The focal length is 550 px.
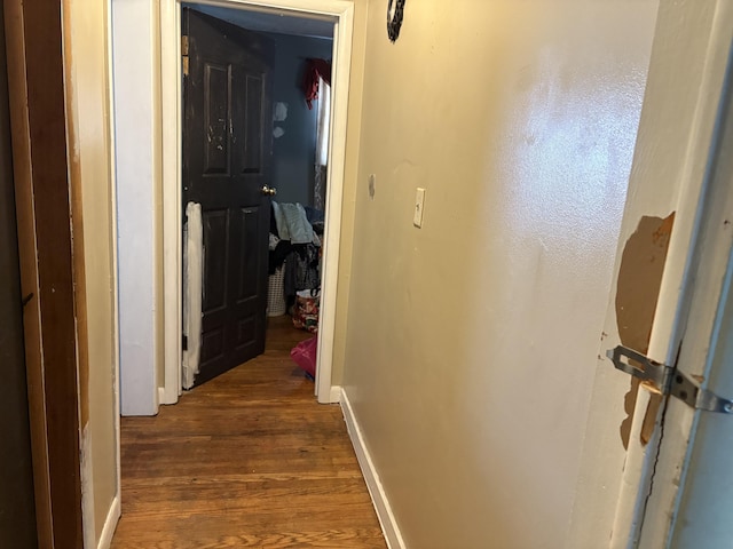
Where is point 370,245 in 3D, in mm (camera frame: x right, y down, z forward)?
(16, -119, 2256)

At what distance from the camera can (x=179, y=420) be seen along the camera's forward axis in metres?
2.54

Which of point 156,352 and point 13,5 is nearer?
point 13,5

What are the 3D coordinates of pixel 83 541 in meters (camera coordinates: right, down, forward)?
(-0.70, 0.66, 1.37)

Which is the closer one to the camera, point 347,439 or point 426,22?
point 426,22

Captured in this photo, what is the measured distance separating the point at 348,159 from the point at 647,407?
214 cm

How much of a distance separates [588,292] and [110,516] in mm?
1632

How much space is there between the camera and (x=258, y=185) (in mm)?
3082

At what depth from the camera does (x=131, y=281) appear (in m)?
2.43

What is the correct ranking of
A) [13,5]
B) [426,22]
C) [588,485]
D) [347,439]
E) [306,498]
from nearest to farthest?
[588,485] < [13,5] < [426,22] < [306,498] < [347,439]

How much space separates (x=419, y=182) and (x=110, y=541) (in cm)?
146

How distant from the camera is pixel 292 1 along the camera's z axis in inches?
92.7

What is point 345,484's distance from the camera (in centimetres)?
213

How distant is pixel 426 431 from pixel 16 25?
4.14 ft

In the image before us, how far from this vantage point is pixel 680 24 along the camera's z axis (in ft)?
1.64

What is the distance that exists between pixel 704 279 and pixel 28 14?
3.86 feet

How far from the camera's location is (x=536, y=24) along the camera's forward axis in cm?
96

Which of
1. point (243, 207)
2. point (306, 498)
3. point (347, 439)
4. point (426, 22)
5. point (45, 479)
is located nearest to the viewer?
point (45, 479)

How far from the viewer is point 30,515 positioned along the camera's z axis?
115 centimetres

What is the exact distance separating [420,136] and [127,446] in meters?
1.74

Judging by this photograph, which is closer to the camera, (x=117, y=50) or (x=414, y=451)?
(x=414, y=451)

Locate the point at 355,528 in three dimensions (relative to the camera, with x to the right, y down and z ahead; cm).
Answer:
(-4, 87, 188)

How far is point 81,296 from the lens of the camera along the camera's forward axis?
49.5 inches
